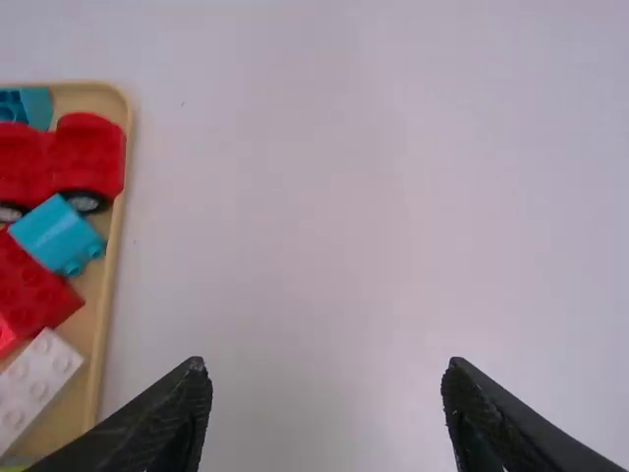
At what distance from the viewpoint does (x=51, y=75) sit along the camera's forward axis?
0.293m

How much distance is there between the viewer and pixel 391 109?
0.940ft

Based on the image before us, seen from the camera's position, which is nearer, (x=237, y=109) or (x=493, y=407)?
(x=493, y=407)

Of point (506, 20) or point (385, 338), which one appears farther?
point (506, 20)

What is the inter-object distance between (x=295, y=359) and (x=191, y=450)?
0.467 ft

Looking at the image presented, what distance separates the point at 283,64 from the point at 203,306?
7.69 inches

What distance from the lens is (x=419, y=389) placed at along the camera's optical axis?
0.713ft

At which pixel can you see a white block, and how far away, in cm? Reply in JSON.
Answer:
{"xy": [38, 382], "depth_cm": 20.6}

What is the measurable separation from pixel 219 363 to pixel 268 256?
7.0 centimetres

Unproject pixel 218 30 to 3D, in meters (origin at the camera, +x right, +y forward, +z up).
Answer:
(-0.086, 0.312, 0.171)

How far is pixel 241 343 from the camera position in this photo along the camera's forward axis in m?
0.225

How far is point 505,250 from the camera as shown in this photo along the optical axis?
248 millimetres

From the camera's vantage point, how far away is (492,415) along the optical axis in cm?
6.8

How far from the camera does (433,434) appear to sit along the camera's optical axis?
20.9 cm

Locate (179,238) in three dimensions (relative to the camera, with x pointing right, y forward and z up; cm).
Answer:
(-9.3, 24.7, 0.1)

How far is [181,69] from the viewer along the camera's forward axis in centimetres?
29.7

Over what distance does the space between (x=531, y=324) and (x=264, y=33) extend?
0.292m

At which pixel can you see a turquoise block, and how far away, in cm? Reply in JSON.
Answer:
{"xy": [54, 235], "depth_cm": 21.5}

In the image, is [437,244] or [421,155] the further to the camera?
[421,155]
